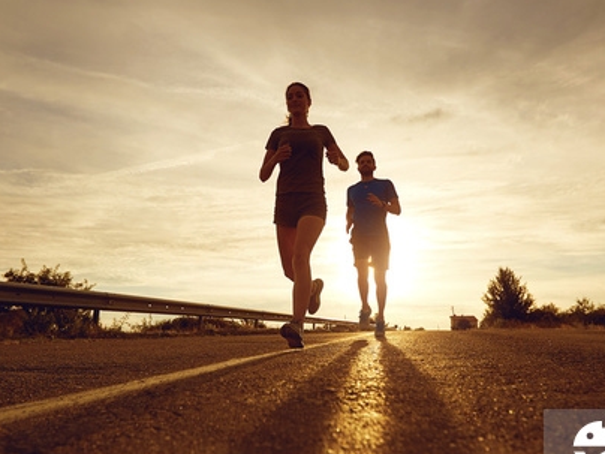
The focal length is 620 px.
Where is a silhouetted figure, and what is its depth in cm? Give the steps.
Position in the image: (298, 200)
Endpoints: (298, 83), (298, 346)
Span in pixels = 346 - 83 = 263 px
Physical span ≈ 169.9 cm
Distance from the camera = focal length · physical span / span in pixels = 620 · 169.9 / 263 = 400.5 cm
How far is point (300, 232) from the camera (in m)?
3.945
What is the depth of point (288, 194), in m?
4.023
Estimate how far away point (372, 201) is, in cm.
554.9
